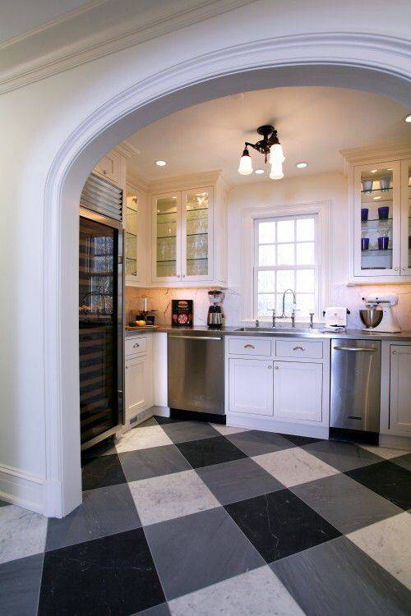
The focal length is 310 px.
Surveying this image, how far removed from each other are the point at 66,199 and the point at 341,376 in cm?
250

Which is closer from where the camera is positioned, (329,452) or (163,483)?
(163,483)

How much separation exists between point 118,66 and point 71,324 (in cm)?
138

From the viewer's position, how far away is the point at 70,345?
1775 millimetres

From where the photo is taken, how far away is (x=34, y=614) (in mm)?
1204

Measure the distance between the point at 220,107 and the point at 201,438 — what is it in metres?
2.70

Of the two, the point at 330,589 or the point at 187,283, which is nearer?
the point at 330,589

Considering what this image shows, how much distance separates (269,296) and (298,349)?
1073 millimetres

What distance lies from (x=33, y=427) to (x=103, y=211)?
1.63 metres

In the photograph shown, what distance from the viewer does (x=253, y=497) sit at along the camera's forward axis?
6.32 feet

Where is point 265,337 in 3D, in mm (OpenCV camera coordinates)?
(560, 282, 2920)

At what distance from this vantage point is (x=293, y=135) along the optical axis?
2.70m

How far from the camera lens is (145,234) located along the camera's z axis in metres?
3.72

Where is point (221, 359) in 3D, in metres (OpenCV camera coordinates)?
(0.16, 0.51, 3.08)

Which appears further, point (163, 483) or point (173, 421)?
point (173, 421)

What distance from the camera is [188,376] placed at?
318 cm

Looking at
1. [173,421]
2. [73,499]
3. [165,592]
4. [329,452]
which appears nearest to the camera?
[165,592]

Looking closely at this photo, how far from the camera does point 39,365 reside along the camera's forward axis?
177 centimetres

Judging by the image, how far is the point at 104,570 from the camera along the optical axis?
1.39 meters

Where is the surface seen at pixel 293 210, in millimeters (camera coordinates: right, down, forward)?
(1023, -1127, 3596)

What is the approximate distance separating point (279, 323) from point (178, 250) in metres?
1.44

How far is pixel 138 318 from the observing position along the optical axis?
374 cm

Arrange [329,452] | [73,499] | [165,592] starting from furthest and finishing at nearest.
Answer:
[329,452]
[73,499]
[165,592]
